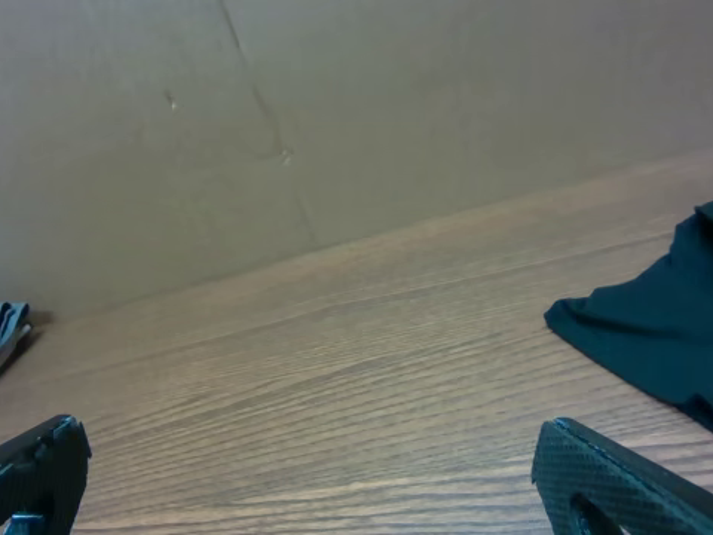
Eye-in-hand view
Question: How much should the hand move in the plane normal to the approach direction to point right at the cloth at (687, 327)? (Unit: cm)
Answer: Right by 24 centimetres, down by 10 centimetres

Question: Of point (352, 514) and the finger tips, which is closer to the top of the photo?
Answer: The finger tips

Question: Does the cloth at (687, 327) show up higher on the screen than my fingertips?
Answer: Yes

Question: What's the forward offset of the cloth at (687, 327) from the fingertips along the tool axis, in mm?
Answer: Approx. 197 millimetres

